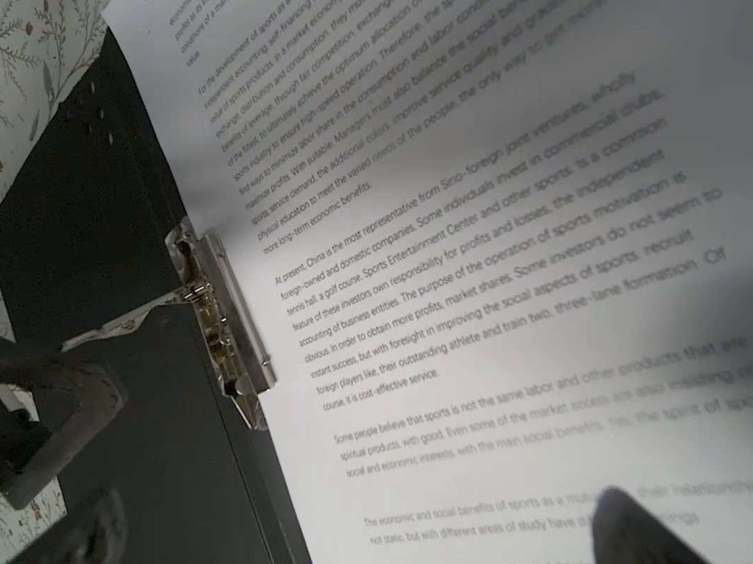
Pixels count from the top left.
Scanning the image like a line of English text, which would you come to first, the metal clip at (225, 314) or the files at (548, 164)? The metal clip
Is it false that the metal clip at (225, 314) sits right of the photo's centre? Yes
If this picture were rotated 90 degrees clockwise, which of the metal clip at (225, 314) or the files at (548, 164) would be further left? The metal clip
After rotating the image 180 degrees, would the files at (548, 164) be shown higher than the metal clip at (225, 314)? No
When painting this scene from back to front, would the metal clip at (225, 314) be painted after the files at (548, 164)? No
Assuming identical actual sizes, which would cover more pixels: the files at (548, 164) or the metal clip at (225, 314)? The files
